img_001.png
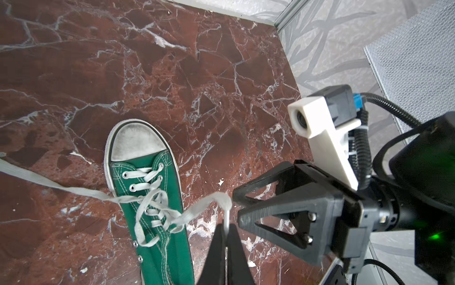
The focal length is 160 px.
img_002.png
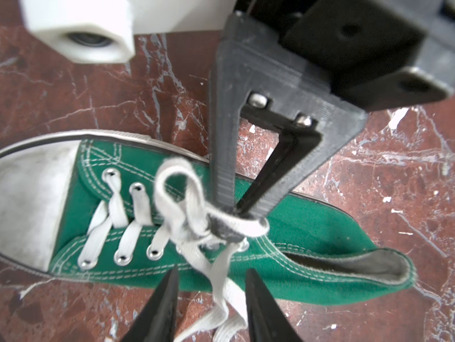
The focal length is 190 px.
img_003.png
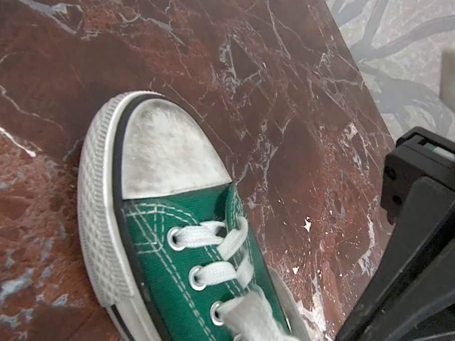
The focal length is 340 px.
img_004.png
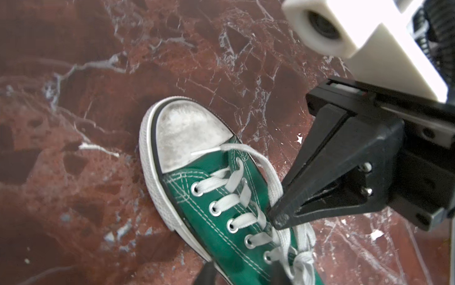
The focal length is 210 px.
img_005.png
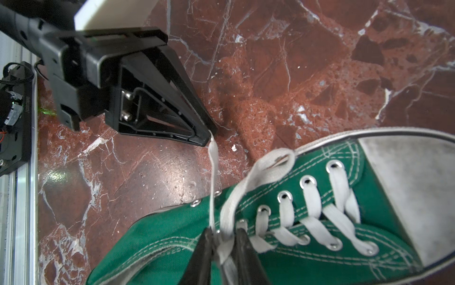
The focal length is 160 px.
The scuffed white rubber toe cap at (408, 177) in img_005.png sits 8.9 centimetres from the camera.
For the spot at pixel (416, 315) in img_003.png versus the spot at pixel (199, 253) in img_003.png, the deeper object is the spot at pixel (199, 253) in img_003.png.
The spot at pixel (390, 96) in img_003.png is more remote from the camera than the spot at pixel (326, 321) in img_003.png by 41.4 centimetres.
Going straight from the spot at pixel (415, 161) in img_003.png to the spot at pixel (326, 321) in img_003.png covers 15.3 centimetres.
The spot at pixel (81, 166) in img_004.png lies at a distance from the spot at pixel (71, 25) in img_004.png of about 13.0 centimetres.
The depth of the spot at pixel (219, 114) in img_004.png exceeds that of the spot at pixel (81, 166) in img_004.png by 7.2 centimetres.
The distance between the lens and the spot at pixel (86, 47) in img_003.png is 21.2 centimetres.
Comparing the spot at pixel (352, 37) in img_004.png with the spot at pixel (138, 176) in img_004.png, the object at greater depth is the spot at pixel (138, 176) in img_004.png.
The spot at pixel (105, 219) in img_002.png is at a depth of 10.3 centimetres.
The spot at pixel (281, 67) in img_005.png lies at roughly 16.8 centimetres from the camera.
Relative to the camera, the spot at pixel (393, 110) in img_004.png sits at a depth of 11.4 centimetres.
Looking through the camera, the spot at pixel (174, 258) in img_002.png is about 11.1 centimetres away.
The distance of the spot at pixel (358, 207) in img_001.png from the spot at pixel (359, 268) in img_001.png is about 5.5 centimetres.
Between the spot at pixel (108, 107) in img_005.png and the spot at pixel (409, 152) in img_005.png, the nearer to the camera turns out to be the spot at pixel (409, 152) in img_005.png.
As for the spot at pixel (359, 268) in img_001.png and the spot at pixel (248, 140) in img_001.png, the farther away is the spot at pixel (248, 140) in img_001.png.
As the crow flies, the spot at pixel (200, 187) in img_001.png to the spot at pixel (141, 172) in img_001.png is 11.2 centimetres.
